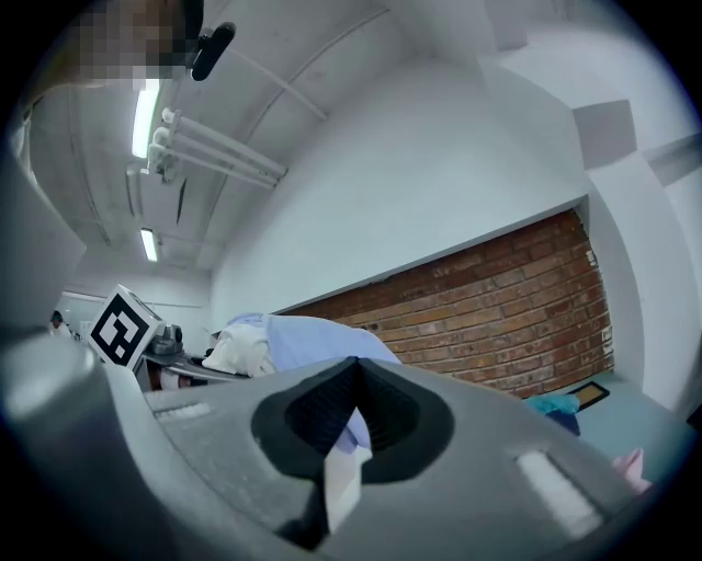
As far as I can tell, the spot at column 275, row 259 is 52 inches from the camera.
From the lens, the spot at column 437, row 271 is about 27 inches away.
The estimated depth of the spot at column 490, row 172 from the camera is 18 inches.
Of the spot at column 231, row 169 and the spot at column 461, row 209, the camera is closer to the spot at column 461, row 209.
The estimated depth of the spot at column 415, row 365 from the camera is 27 inches.
